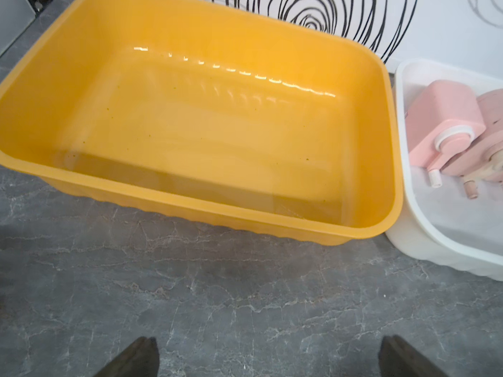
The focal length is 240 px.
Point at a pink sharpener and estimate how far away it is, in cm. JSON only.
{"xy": [444, 122], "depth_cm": 25.7}
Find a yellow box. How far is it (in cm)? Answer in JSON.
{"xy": [177, 106], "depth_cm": 30.2}
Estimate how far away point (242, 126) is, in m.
0.304
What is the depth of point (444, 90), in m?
0.271
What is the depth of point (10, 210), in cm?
22.9
